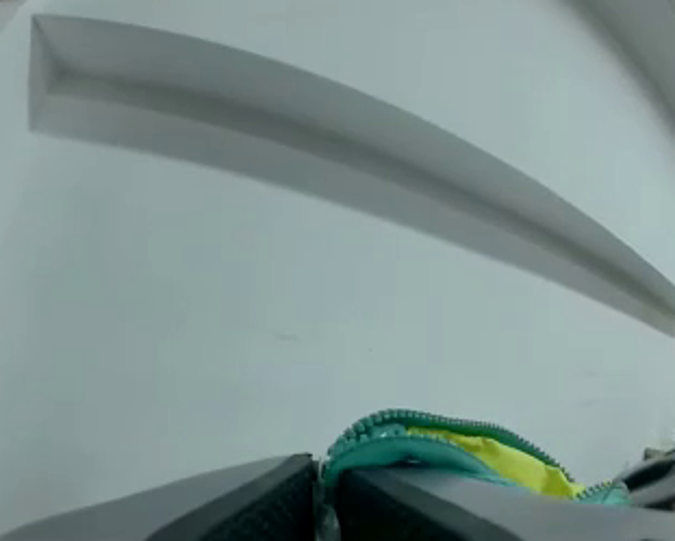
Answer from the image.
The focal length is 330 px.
**Relative to the camera, is point (621,248) nearer than point (411,177)? Write 1 for yes and 0 for no.**
0

**What's the camera depth reading for point (537,172)? Roughly is fine.**
approximately 73 cm

**How far is point (608,450) from me, looking through this camera? Roughly is fine.**
approximately 98 cm

